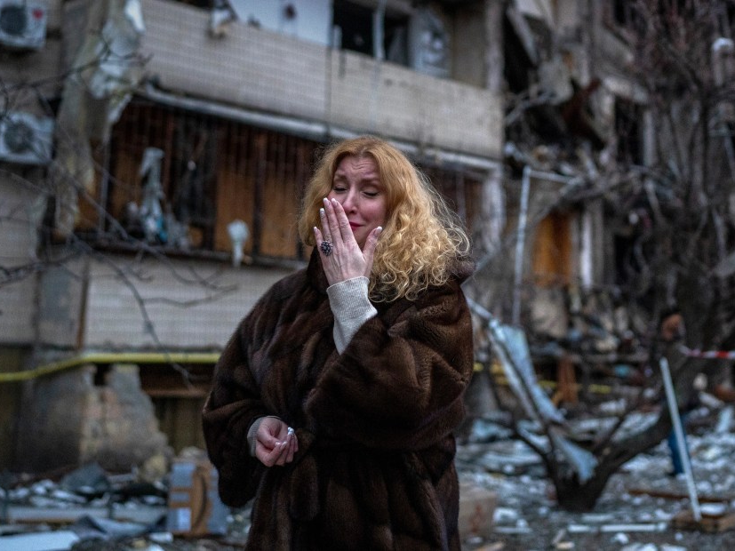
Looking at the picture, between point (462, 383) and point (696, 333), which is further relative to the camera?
point (696, 333)

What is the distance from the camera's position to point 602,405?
506 inches

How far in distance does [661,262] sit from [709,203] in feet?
7.34

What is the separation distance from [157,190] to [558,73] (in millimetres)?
8071

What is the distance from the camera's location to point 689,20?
665 centimetres

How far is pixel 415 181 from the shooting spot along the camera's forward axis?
244 cm

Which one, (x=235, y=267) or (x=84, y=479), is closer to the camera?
(x=84, y=479)

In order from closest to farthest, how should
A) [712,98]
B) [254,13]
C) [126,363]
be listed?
[712,98] < [126,363] < [254,13]

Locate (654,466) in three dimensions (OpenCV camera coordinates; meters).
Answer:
(3.48, 2.31, 9.36)

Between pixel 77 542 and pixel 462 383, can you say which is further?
pixel 77 542

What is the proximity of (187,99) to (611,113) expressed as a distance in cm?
965

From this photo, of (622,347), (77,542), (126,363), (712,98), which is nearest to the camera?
(77,542)

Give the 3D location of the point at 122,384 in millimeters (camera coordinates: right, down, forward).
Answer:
(-2649, 1176, 8387)

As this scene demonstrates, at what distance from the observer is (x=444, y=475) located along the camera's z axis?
2.37 meters

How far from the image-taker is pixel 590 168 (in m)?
12.9

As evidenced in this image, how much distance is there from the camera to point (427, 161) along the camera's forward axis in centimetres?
1147

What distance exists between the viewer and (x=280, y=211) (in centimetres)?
1082

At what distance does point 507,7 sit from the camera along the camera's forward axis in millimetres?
13615

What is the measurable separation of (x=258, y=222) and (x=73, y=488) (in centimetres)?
415

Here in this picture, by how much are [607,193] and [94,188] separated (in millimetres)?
6746

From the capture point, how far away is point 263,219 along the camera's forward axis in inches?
413

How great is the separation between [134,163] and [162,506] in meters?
4.51

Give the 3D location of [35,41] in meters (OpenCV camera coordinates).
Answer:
(-3.67, -2.58, 8.57)
